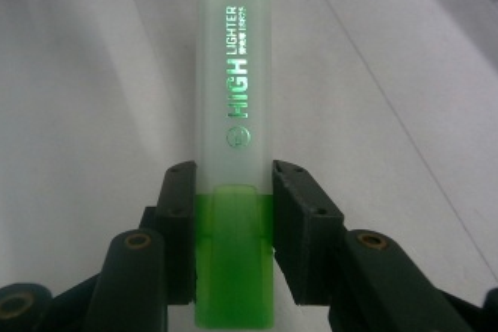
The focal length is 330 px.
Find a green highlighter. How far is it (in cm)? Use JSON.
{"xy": [234, 304], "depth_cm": 7.9}
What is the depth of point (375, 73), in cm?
15.2
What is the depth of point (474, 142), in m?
0.140
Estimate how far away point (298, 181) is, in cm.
8.4
